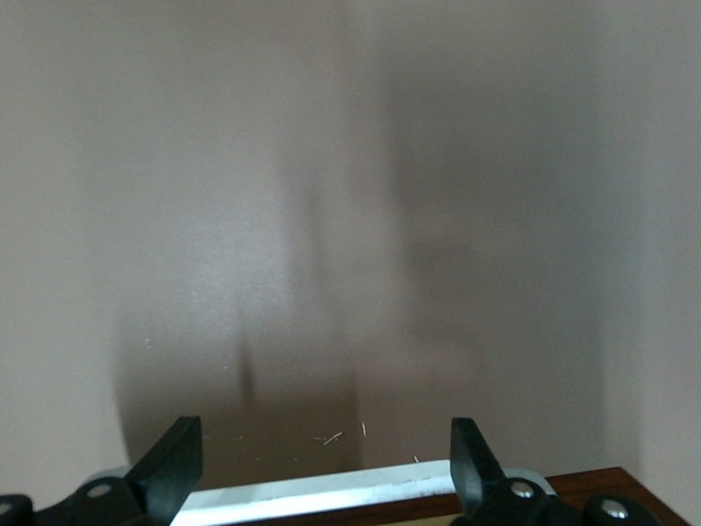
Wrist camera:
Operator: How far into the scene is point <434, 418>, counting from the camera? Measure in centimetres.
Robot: 31.8 centimetres
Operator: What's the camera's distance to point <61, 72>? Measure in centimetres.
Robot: 27.2 centimetres
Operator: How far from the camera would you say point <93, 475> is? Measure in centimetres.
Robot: 30.9 centimetres
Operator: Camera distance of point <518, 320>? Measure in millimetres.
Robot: 311 millimetres
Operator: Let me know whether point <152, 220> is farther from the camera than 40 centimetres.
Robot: No
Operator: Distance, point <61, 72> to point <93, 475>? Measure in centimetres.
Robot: 28.0 centimetres
